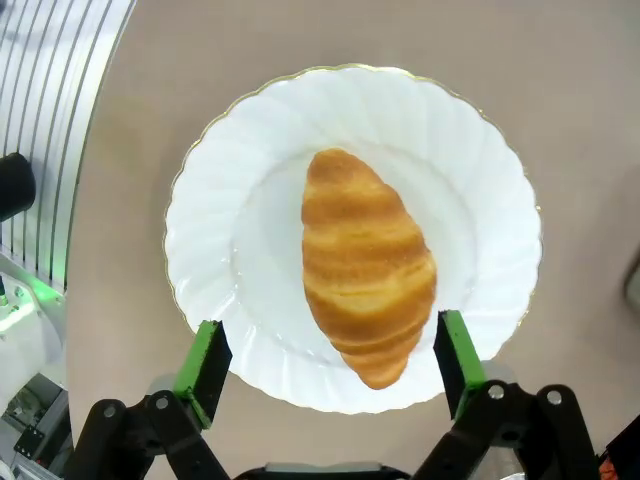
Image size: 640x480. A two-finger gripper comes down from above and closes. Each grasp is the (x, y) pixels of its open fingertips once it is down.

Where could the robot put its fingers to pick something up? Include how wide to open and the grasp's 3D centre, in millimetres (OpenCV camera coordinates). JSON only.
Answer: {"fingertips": [[298, 306], [451, 249]], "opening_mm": 89, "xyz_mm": [28, 17, 191]}

